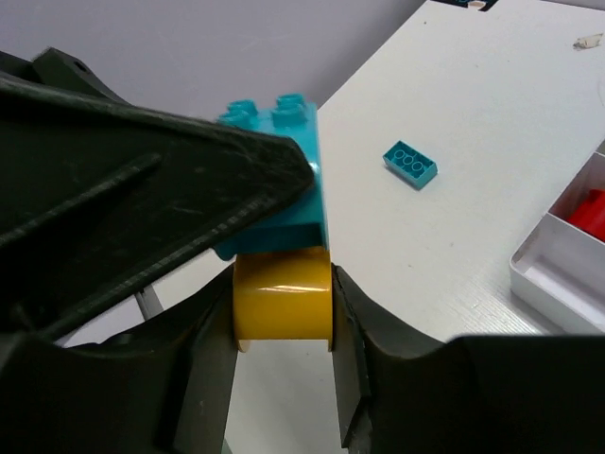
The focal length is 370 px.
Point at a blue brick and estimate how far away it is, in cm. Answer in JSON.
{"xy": [408, 163], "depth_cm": 46.4}
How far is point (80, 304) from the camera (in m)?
0.087
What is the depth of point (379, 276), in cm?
43.6
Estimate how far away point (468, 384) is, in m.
0.034
